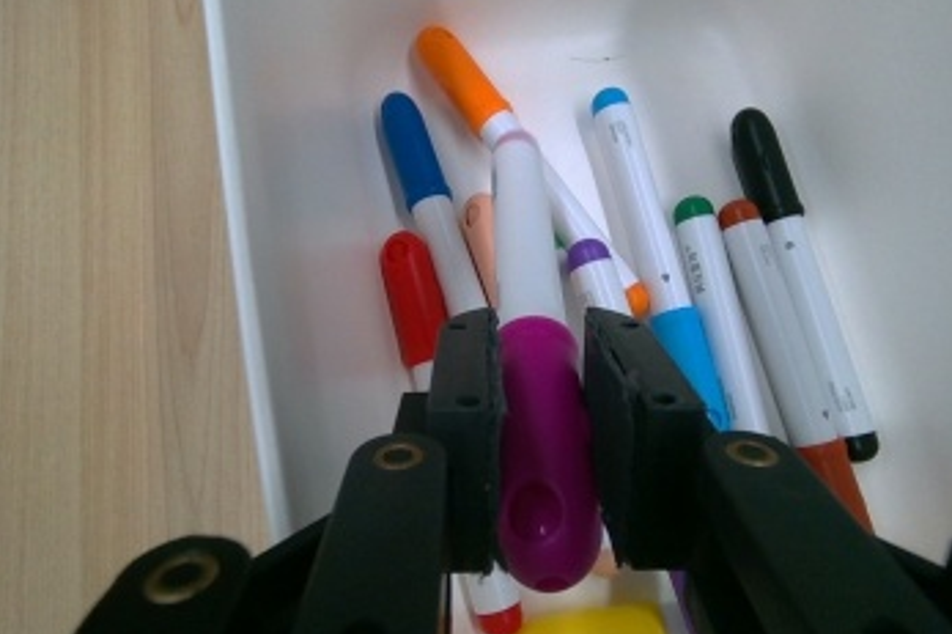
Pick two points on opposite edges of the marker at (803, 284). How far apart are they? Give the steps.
Physical size ≈ 13.4 cm
Edge pixels: (741, 111), (867, 459)
Apparent size = √((867 − 741)² + (459 − 111)²) = 370 px
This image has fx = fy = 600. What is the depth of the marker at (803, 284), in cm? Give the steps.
Distance from the camera = focal length × physical size / apparent size = 600 × 13.4 / 370 = 21.7 cm
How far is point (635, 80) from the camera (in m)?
0.24
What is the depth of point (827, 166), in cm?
21.7
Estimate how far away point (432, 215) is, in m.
0.21
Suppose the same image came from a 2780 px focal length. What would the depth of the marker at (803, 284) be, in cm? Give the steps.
Distance from the camera = focal length × physical size / apparent size = 2780 × 13.4 / 370 = 100.7 cm
